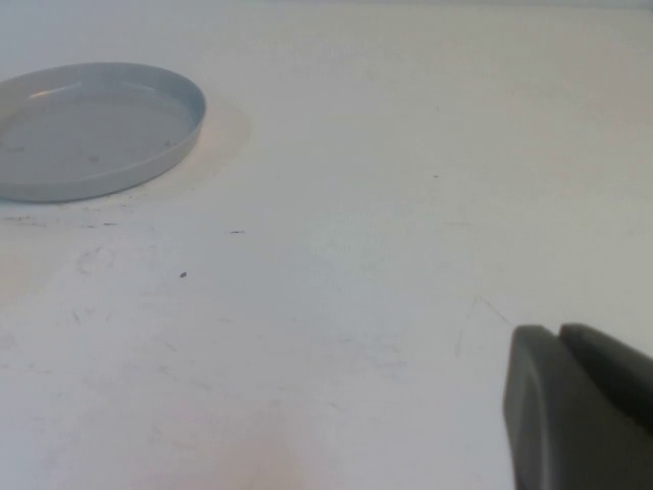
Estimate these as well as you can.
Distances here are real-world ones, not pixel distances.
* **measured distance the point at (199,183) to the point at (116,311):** 4.9 inches
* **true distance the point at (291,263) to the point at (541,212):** 6.7 inches
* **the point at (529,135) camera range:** 19.0 inches
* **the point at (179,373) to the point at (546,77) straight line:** 17.7 inches
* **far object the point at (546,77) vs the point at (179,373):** The point at (546,77)
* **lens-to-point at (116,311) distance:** 12.6 inches
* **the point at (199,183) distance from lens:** 16.3 inches
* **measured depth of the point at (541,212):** 15.9 inches
